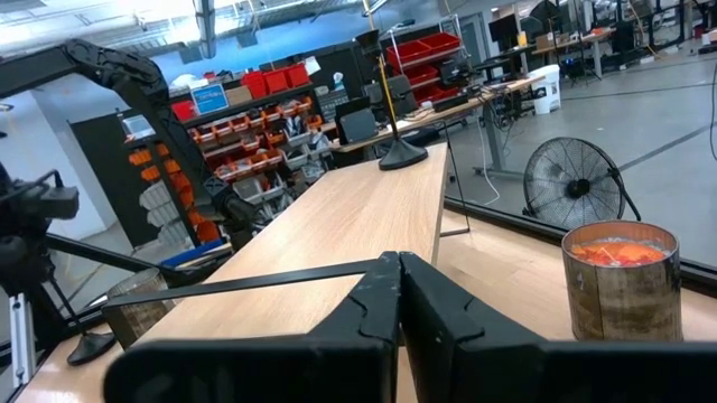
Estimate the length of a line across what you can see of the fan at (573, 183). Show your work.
Real span ~ 46.6 cm
Endpoints: (523, 183), (622, 183)
Span in the image = 622 - 523 = 99 px
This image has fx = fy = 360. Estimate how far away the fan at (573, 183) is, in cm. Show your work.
Depth = focal length * real span / span in the image = 360 * 46.6 / 99 = 169.5 cm
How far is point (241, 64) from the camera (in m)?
4.302
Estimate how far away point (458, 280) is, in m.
0.471
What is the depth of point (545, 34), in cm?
446.2
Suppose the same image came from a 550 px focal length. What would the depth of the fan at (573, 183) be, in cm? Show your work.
Depth = focal length * real span / span in the image = 550 * 46.6 / 99 = 258.9 cm
